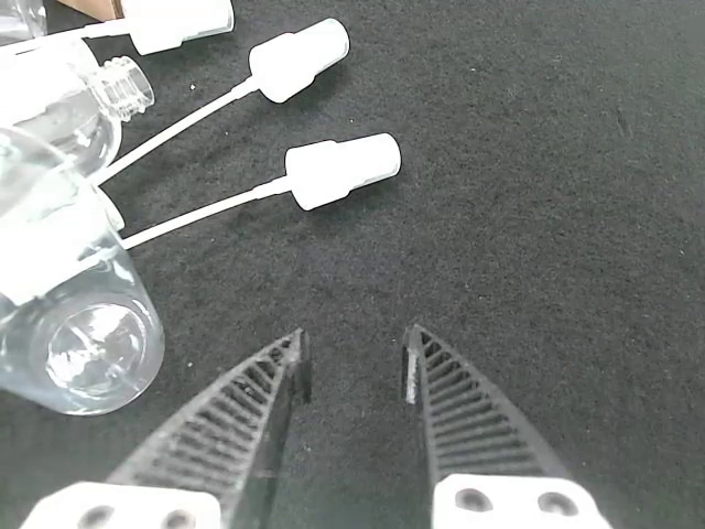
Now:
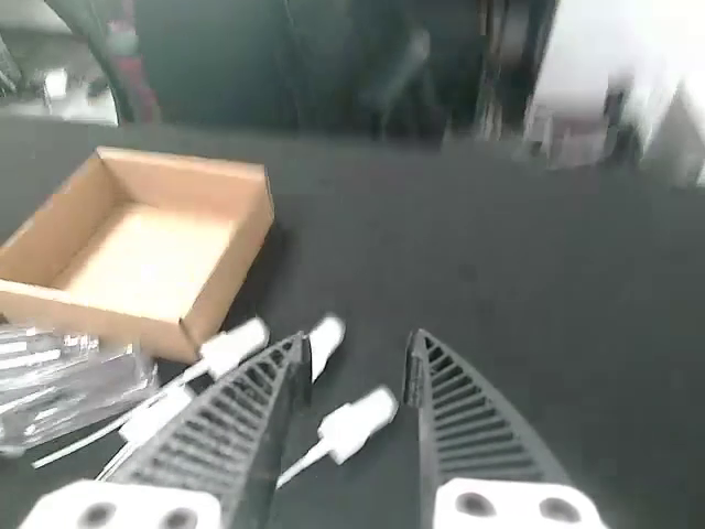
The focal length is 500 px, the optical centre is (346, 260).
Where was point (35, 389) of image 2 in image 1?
out of view
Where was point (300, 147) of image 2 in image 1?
out of view
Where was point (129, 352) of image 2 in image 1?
out of view
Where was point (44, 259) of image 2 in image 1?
out of view
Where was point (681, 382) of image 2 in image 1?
out of view
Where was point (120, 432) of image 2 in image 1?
out of view
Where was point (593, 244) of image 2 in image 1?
[699, 61]
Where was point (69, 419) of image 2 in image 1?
out of view
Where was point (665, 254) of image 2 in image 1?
out of view
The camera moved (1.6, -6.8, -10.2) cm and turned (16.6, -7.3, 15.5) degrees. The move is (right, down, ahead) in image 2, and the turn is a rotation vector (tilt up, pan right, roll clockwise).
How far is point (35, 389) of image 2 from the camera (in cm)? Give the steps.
In image 1: out of view, so can't triangulate
Estimated depth ≈ 31.2 cm
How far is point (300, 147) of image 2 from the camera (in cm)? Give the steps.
In image 1: out of view, so can't triangulate
Estimated depth ≈ 46.6 cm
